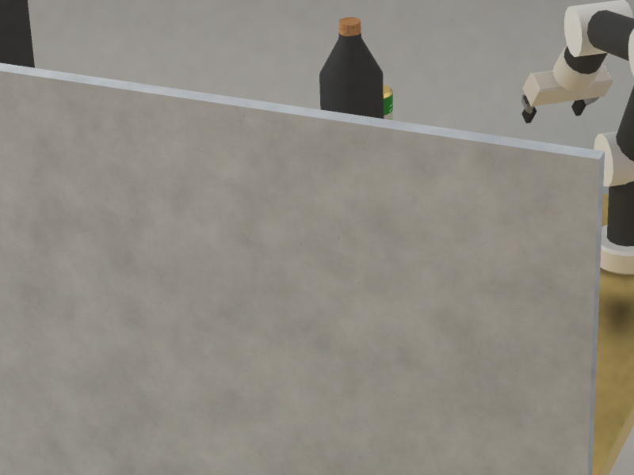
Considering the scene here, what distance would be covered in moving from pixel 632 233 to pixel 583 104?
33.0 cm

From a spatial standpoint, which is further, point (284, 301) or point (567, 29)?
point (567, 29)

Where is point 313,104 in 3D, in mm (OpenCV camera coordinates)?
(-9, -341, 5076)

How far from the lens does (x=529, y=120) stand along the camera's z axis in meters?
2.921

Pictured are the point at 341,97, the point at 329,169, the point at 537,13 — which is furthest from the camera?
the point at 537,13

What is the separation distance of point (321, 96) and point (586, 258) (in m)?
0.771

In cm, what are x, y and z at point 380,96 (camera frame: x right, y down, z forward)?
(8.8, -19.5, 272.7)

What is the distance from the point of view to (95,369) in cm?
238.5

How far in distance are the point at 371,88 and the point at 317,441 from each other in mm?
603

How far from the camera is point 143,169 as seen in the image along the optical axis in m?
2.220

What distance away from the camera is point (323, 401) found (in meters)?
2.267

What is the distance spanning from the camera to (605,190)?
459.4cm

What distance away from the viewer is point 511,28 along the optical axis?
5.485 meters

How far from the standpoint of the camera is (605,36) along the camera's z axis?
8.686ft

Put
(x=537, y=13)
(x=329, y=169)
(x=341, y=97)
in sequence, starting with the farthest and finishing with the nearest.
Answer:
(x=537, y=13) > (x=341, y=97) > (x=329, y=169)

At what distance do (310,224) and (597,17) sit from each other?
2.415ft

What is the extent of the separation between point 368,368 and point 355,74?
0.599 meters

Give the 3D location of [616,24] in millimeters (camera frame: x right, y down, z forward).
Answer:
(397, -282, 2624)

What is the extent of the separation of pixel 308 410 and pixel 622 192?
611 mm

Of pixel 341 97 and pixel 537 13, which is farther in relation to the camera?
pixel 537 13

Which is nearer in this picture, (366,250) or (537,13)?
(366,250)

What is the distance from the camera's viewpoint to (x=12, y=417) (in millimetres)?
2478

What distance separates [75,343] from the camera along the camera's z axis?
237.9cm
